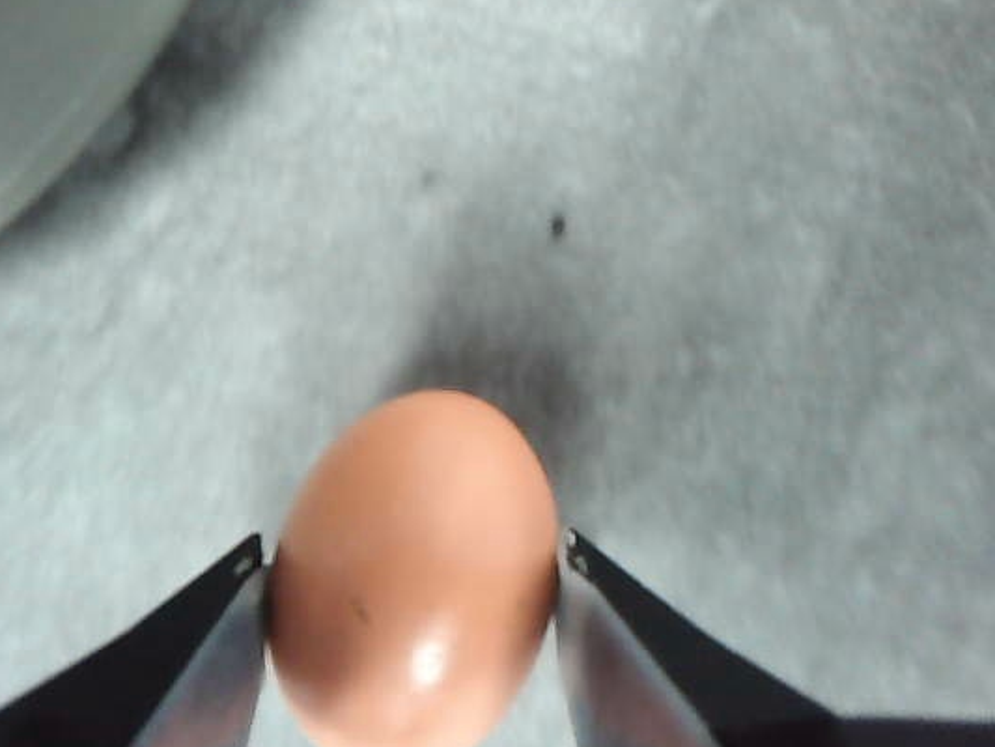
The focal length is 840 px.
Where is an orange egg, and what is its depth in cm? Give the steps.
Pixel: (411, 577)
Opposite edges: (282, 537), (543, 629)
Span in the image = √((543 − 282)² + (629 − 537)²) = 277 px
Actual span ≈ 3.8 cm
Distance from the camera = focal length × actual span / span in the image = 840 × 3.8 / 277 = 11.5 cm
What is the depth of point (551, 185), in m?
0.15
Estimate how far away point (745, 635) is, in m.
0.15
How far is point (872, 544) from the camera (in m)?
0.14
